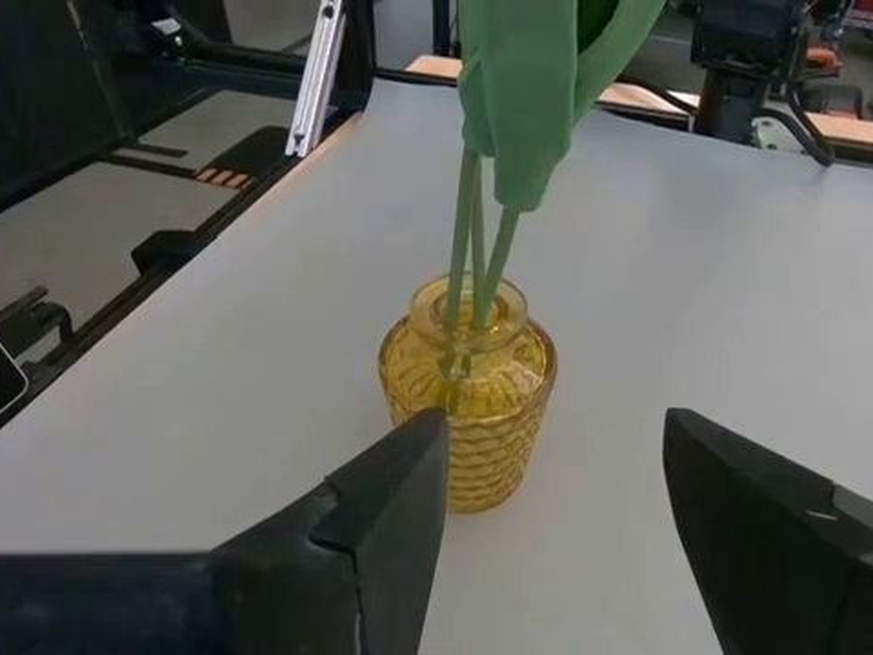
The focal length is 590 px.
[request] Check whether the vase at (461, 370) lies right of the TCP. Format: JSON
[reply] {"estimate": false}
[request] if the hand moves 6 centimetres straight ahead, does it still fall short of the vase at (461, 370)
Format: JSON
[reply] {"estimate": true}
